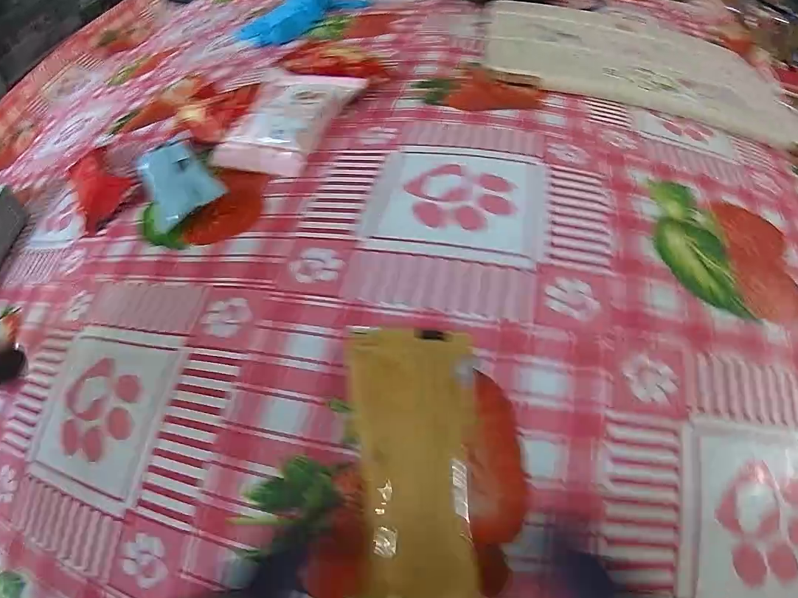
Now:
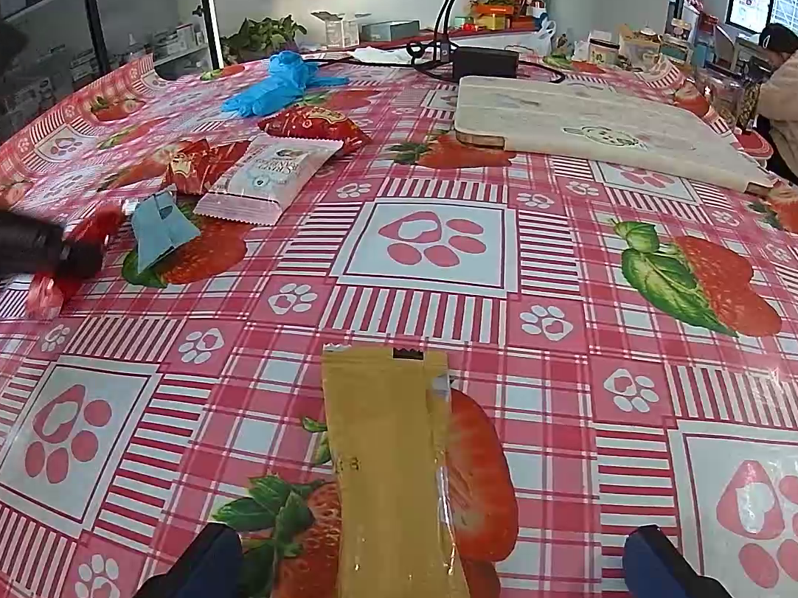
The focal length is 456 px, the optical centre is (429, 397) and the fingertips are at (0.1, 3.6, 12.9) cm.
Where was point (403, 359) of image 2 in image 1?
[429, 341]
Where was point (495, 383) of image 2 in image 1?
[518, 364]
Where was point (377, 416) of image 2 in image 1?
[402, 403]
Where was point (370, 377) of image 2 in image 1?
[397, 361]
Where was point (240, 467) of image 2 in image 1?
[270, 446]
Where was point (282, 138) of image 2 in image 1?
[302, 77]
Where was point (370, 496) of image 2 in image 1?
[393, 489]
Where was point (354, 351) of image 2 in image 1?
[382, 333]
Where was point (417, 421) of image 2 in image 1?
[441, 408]
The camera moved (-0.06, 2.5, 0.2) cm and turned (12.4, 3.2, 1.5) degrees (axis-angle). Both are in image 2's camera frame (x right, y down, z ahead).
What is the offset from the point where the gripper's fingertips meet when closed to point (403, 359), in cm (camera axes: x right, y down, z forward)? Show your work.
Same point in image 1: (429, 341)
Lens distortion: small
Without the rotation = (429, 341) rotated by (-12.4, -3.2, -1.5) degrees = (403, 440)
Disparity in y = 440 - 359 = 81 px
Pixels from centre = 440 - 397 = 43 px
Depth = (focal length × move down - pixels from centre × move ahead) / disparity = (456 × 2.5 - 43 × 0.2) / 81 = (1140 - 8.6) / 81 = 1131.4 / 81 = 14.0 cm
Right of the camera = (x - centre x) × depth / focal length = (403 - 429) × 14.0 / 456 = -0.8 cm
Down from the camera = (y - centre y) × depth / focal length = (359 - 397) × 14.0 / 456 = -1.2 cm
Offset = (right, down, depth) - fingertips = (-0.8, -1.2, 14.0) - (0.1, 3.6, 12.9) = (-0.9, -4.8, 1.1) cm
Is that point where the fingertips would close? no
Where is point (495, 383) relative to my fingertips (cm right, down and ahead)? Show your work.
Same point in image 1: (518, 364)
Lens distortion: small
Without the rotation = (518, 364) rotated by (-12.4, -3.2, -1.5) degrees = (493, 461)
Disparity in y = 461 - 383 = 78 px
Pixels from centre = 461 - 397 = 64 px
Depth = (focal length × move down - pixels from centre × move ahead) / disparity = (456 × 2.5 - 64 × 0.2) / 78 = (1140 - 12.8) / 78 = 1127.2 / 78 = 14.5 cm
Right of the camera = (x - centre x) × depth / focal length = (495 - 429) × 14.5 / 456 = 2.1 cm
Down from the camera = (y - centre y) × depth / focal length = (383 - 397) × 14.5 / 456 = -0.4 cm
Offset = (right, down, depth) - fingertips = (2.1, -0.4, 14.5) - (0.1, 3.6, 12.9) = (2.0, -4.0, 1.6) cm
Is that point where the fingertips would close? no
